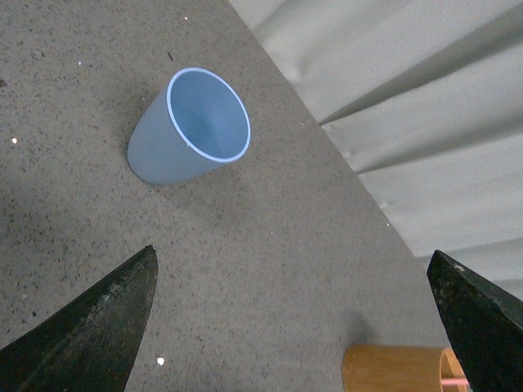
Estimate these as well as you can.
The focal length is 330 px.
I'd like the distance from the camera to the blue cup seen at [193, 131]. Around 32.1 centimeters
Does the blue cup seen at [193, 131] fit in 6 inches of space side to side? Yes
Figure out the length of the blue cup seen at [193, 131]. Around 11.2 centimeters
